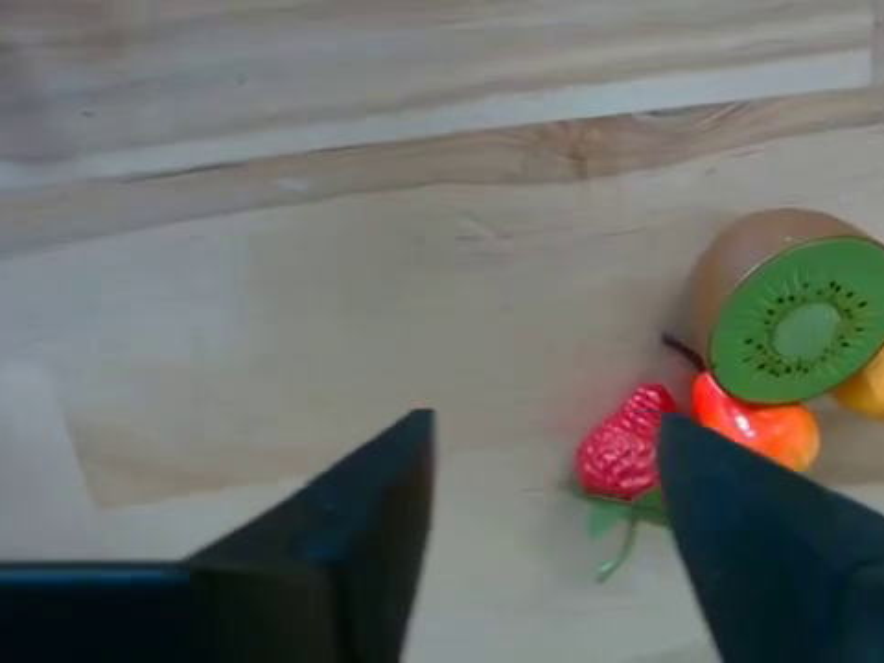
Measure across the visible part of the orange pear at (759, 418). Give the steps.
True span ≈ 3.7 cm
Edge pixels: (691, 384), (818, 448)
Apparent span = sqrt((818 - 691)^2 + (448 - 384)^2) = 142 px
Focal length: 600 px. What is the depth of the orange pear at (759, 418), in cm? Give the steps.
Depth = focal length * true span / apparent span = 600 * 3.7 / 142 = 15.6 cm
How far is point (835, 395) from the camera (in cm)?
16.5
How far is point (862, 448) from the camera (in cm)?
19.1
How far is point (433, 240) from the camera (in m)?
0.16
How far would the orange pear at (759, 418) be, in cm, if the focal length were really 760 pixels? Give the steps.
Depth = focal length * true span / apparent span = 760 * 3.7 / 142 = 19.8 cm
